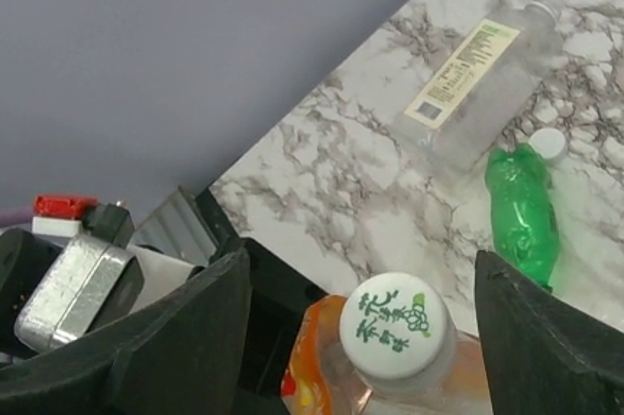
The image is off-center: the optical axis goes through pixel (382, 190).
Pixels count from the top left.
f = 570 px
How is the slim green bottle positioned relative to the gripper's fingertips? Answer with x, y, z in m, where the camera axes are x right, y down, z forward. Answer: 0.135, 0.010, 0.367
